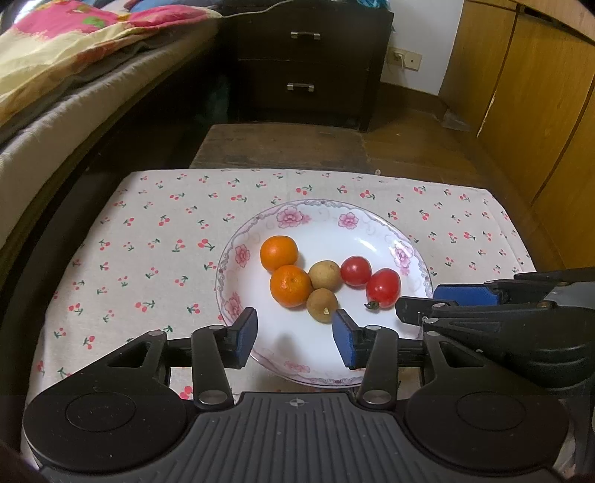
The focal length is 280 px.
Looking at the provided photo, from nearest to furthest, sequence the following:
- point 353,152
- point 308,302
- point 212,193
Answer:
point 308,302, point 212,193, point 353,152

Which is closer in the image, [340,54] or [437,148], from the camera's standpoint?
[340,54]

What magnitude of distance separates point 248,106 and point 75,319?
925 millimetres

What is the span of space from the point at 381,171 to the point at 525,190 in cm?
50.6

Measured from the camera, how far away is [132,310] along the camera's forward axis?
0.719ft

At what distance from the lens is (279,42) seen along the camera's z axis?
720 millimetres

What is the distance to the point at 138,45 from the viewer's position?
13.02 inches

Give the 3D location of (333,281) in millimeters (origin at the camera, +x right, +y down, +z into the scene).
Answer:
(31, 25, 232)

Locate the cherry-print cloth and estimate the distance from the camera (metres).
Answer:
[149,238], 0.276 metres

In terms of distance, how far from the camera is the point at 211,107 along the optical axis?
787 millimetres

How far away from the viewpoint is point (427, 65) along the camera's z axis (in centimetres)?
103.8

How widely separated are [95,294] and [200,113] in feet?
2.14

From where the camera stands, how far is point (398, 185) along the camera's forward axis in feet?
1.16

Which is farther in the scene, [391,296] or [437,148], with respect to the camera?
[437,148]

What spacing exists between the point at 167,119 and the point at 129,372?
57.5 centimetres

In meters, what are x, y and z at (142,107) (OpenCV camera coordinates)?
(-0.267, -0.250, 0.380)

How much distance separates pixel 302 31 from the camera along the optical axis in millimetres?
688

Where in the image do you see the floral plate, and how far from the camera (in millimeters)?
(404, 256), 256 millimeters

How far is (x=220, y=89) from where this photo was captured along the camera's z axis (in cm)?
78.9
